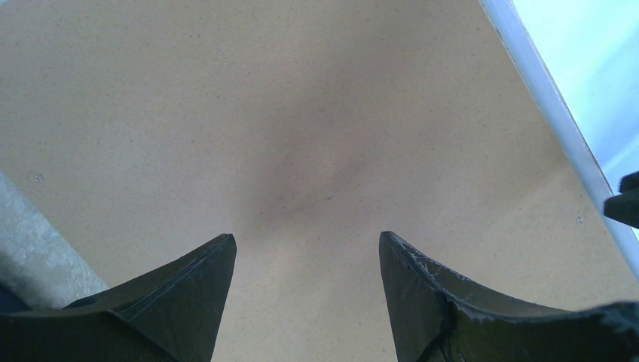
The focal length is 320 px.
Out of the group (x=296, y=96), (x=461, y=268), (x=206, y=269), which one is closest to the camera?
(x=206, y=269)

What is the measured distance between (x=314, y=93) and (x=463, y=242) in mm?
145

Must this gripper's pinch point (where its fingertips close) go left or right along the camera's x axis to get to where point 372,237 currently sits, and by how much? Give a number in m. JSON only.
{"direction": "right", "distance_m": 0.041}

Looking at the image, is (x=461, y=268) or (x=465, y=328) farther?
(x=461, y=268)

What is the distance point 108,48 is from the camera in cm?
19.3

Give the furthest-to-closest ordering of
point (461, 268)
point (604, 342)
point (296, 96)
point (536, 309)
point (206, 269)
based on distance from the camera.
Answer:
point (461, 268) > point (296, 96) > point (206, 269) > point (536, 309) > point (604, 342)

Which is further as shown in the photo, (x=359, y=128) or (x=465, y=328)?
(x=359, y=128)

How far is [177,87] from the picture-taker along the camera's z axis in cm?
19.9

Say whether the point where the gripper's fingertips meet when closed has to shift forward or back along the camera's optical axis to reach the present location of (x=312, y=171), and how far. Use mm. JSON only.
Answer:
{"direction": "forward", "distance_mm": 64}

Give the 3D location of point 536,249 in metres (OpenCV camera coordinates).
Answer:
(0.154, 0.047, 0.232)

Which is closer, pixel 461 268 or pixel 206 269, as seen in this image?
pixel 206 269

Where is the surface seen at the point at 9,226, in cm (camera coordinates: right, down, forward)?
(-20.1, 2.7, 20.4)

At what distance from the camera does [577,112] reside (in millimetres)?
222

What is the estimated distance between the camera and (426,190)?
220 millimetres

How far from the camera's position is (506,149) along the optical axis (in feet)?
0.723

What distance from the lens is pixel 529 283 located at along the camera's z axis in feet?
0.773

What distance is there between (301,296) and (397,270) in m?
0.124

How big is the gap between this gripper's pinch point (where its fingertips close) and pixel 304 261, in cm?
7.7

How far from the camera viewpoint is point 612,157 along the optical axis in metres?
0.229

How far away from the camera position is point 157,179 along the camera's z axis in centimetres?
20.6

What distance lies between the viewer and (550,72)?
8.52 inches

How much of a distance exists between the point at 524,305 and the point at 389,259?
62 millimetres

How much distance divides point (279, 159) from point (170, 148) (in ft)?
0.226

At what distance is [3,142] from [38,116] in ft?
0.088

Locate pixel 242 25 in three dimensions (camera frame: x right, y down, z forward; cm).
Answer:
(-5.0, -9.7, 19.6)

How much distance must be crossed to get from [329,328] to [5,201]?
22.5 centimetres

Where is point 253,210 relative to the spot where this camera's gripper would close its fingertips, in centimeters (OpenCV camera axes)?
(-3.9, -0.8, 6.5)
